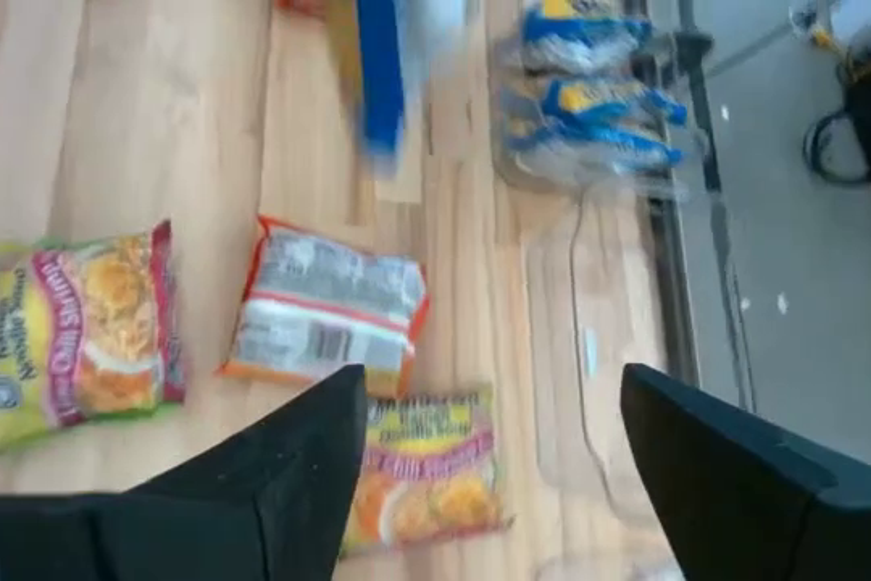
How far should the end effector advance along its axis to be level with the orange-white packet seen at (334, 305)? 0.254 m
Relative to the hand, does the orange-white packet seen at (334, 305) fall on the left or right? Left
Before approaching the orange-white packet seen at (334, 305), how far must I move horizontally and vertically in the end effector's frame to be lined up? 0.095 m to the left; 0.084 m down
